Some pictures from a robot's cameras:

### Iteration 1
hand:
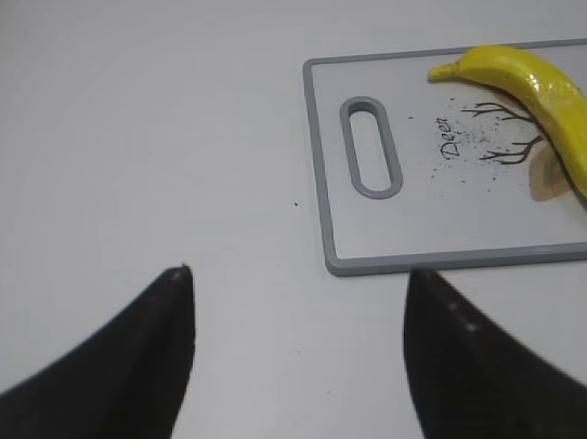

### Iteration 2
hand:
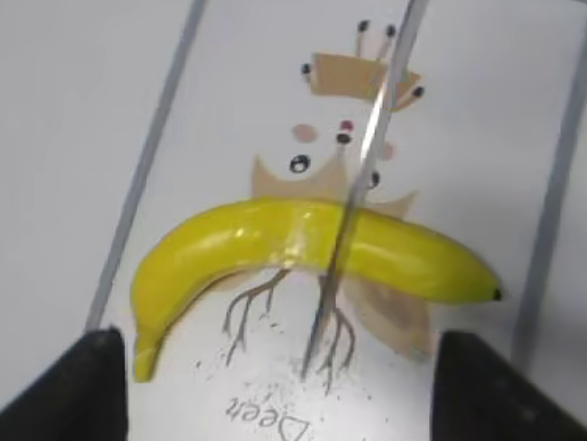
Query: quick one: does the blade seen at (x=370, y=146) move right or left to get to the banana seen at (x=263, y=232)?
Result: Left.
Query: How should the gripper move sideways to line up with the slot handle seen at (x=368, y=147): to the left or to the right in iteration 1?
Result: Right.
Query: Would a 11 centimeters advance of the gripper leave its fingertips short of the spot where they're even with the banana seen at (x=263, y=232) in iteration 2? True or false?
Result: True.
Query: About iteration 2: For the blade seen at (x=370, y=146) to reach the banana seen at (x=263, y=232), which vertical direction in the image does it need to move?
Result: Down.
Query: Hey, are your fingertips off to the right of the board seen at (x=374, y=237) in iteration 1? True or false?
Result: False.
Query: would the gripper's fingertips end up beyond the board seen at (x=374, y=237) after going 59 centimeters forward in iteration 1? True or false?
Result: True.
